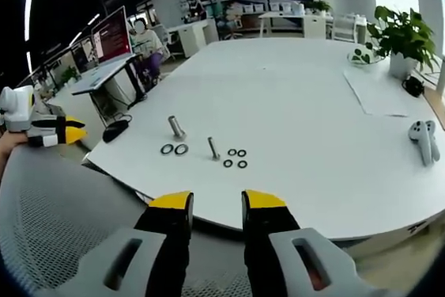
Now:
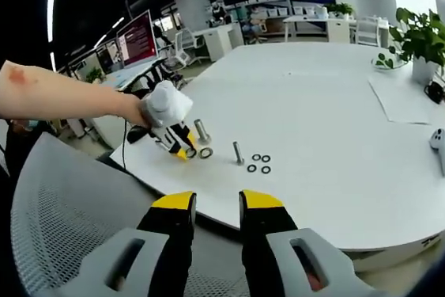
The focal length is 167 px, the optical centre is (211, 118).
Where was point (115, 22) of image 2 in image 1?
[90, 19]
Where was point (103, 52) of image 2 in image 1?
[78, 50]
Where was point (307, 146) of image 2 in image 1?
[282, 139]
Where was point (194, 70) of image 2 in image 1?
[168, 67]
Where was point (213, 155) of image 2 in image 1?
[189, 151]
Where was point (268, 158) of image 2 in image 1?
[244, 152]
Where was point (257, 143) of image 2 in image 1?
[232, 138]
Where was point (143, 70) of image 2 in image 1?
[117, 67]
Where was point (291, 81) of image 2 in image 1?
[265, 76]
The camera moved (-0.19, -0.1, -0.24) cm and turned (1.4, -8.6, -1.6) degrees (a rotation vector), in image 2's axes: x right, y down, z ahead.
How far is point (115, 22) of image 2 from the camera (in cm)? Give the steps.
Match in image 1: (90, 19)
Lens distortion: too large to triangulate
Depth by eye ≈ 431.8 cm
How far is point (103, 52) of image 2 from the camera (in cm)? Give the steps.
Match in image 1: (78, 50)
Lens distortion: too large to triangulate
Depth by eye ≈ 421.0 cm
